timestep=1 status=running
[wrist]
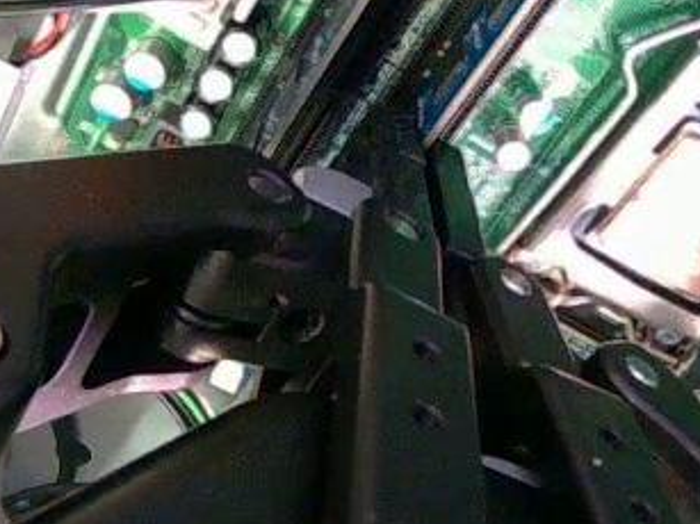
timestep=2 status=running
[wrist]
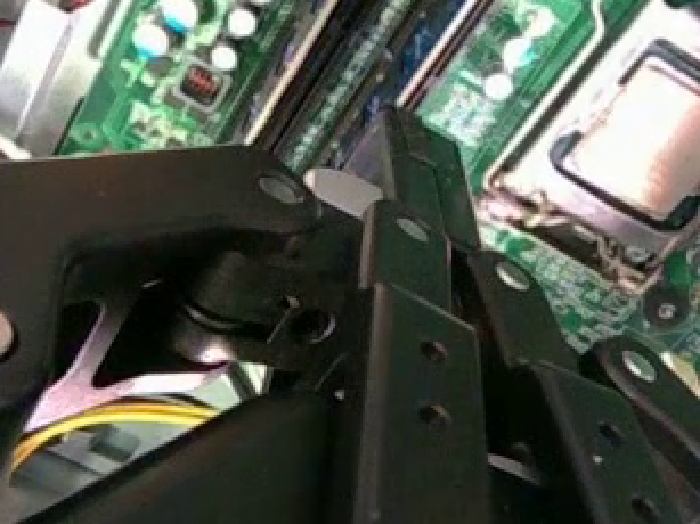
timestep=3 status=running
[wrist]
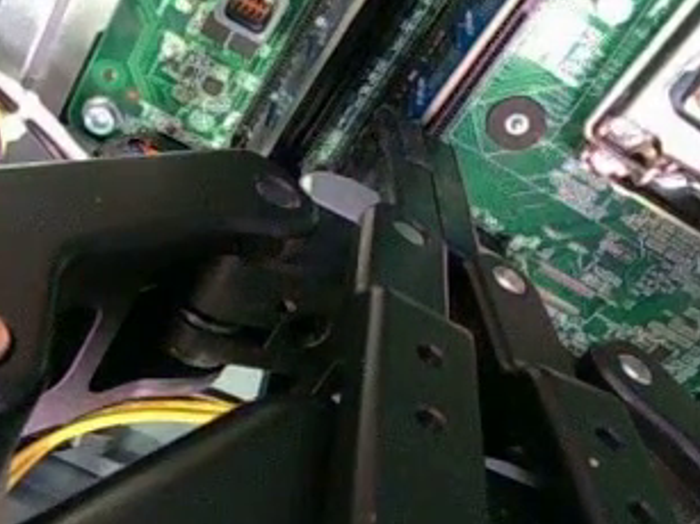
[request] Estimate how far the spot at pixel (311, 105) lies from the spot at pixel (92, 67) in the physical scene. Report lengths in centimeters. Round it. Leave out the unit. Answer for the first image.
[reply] 4
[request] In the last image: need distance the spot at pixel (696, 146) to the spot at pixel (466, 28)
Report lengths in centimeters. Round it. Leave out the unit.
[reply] 5
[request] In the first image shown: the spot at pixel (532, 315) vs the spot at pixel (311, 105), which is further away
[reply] spot at pixel (311, 105)
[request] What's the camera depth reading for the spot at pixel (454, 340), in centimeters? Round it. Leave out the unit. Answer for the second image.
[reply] 10
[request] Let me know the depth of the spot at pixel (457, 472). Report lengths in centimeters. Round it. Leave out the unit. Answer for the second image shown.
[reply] 8
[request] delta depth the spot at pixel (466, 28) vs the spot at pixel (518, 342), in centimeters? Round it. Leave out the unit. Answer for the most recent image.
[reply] 5
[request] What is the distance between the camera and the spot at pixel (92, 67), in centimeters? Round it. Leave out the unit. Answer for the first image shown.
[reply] 17
